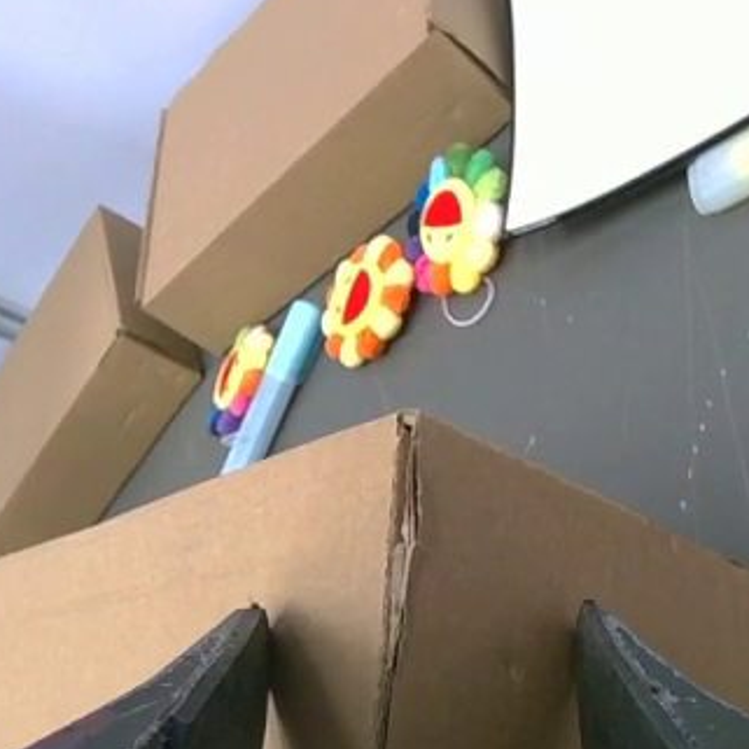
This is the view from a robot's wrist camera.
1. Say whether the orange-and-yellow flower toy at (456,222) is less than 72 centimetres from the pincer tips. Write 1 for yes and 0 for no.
1
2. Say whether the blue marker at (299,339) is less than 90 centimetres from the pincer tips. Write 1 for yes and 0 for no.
1
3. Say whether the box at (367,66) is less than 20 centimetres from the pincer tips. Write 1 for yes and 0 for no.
0
